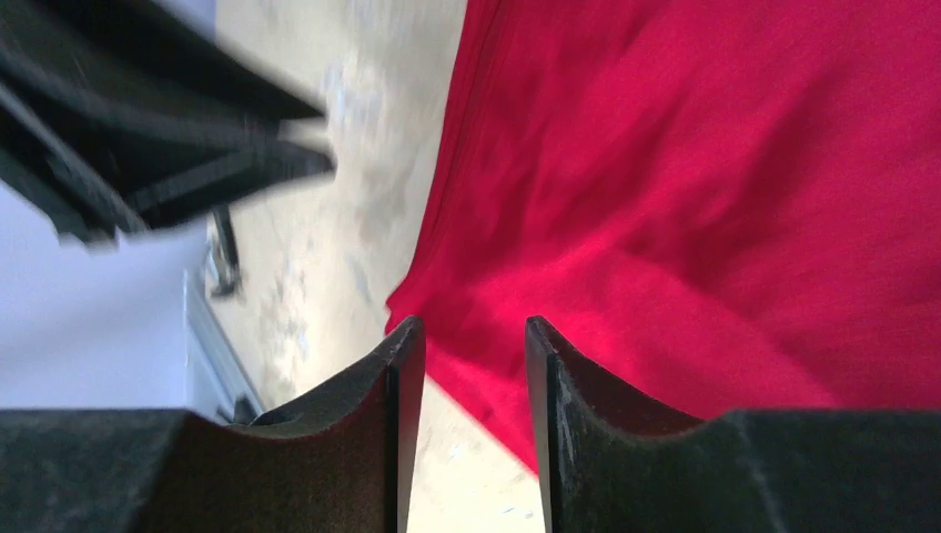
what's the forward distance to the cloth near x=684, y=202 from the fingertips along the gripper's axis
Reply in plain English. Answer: I'd say 4.0 cm.
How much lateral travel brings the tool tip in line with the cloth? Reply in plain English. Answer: Roughly 7.2 cm to the right.
